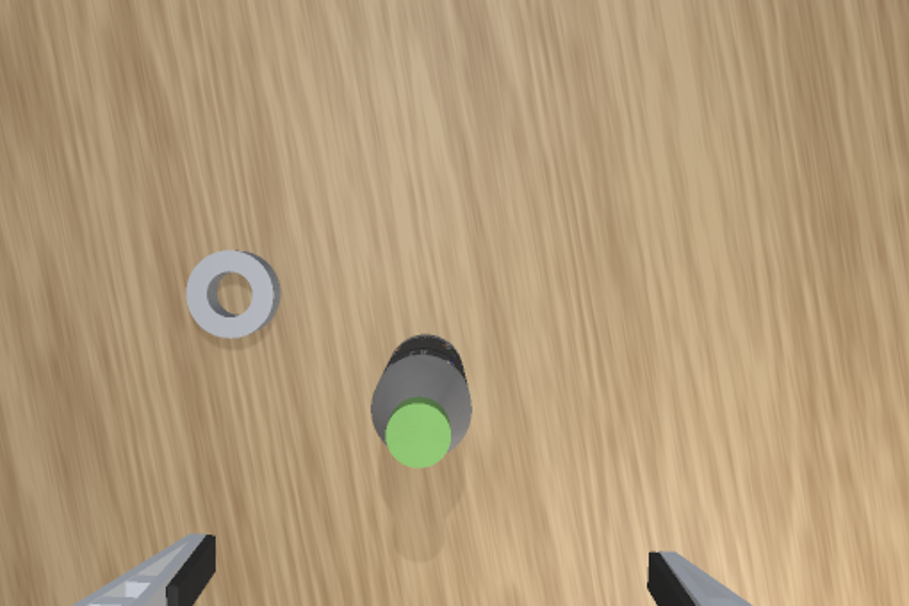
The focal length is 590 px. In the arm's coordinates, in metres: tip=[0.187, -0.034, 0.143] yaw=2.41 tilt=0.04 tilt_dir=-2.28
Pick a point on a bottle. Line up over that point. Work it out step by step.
Bottle: at (421, 416)
Spot straight below the gripper: (434, 390)
Offset right in the image ≈ -0.005 m
Offset up in the image ≈ -0.006 m
Image right, in the arm's axes = (cos(yaw), sin(yaw)) = (cos(2.41), sin(2.41)) = (-0.744, 0.668)
Image up, in the arm's axes = (-sin(yaw), cos(yaw)) = (-0.668, -0.744)
Move = offset right * image right + offset up * image up = -0.005 * (-0.744, 0.668) + (-0.006) * (-0.668, -0.744) = (0.008, 0.001) m
Target = tip + move = (0.187, -0.034) + (0.008, 0.001) = (0.195, -0.033) m
Distance to move = sqrt(0.008^2 + 0.001^2) = 0.008 m
Lined up to begin with (within 0.02 m)? 0.008 < 0.02, so yes
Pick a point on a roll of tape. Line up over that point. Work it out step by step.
Roll of tape: at (209, 300)
Spot straight below the gripper: (434, 390)
Offset right in the image ≈ -0.159 m
Offset up in the image ≈ 0.033 m
Image right, in the arm's axes = (cos(yaw), sin(yaw)) = (cos(2.41), sin(2.41)) = (-0.744, 0.668)
Image up, in the arm's axes = (-sin(yaw), cos(yaw)) = (-0.668, -0.744)
Move = offset right * image right + offset up * image up = -0.159 * (-0.744, 0.668) + 0.033 * (-0.668, -0.744) = (0.096, -0.131) m
Target = tip + move = (0.187, -0.034) + (0.096, -0.131) = (0.283, -0.165) m
Distance to move = sqrt(0.096^2 + (-0.131)^2) = 0.162 m
Lined up to begin with (within 0.02 m)? 0.162 >= 0.02, so no
